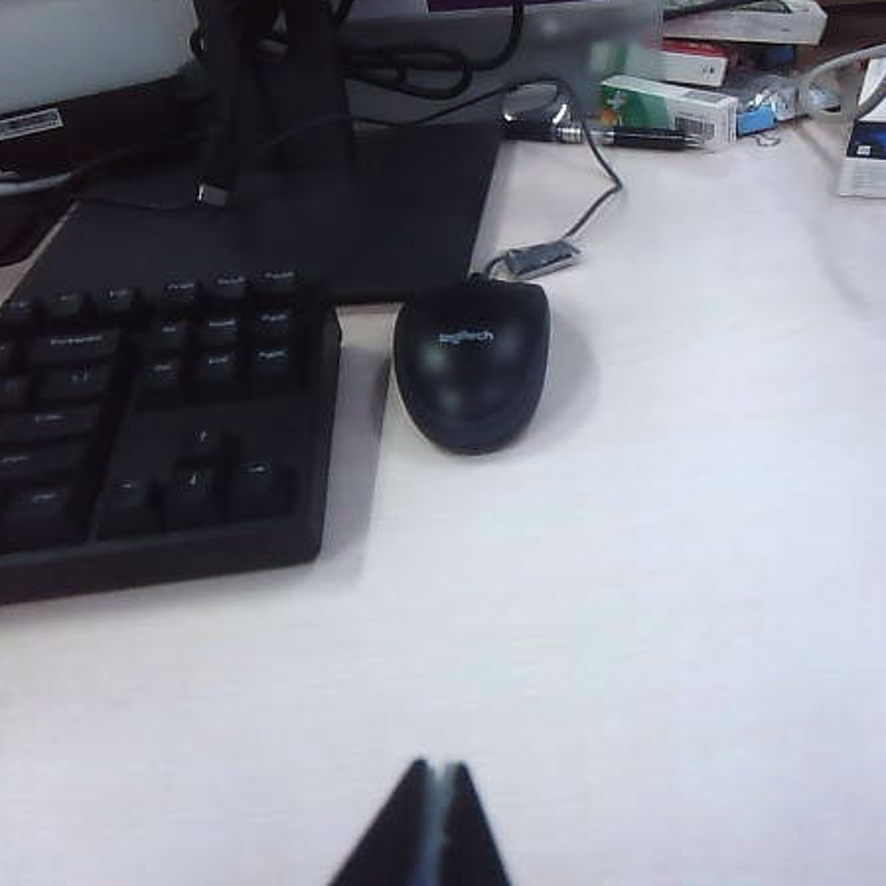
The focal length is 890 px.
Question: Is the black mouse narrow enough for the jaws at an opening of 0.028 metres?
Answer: No.

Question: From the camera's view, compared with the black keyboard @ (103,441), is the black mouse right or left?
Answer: Right.

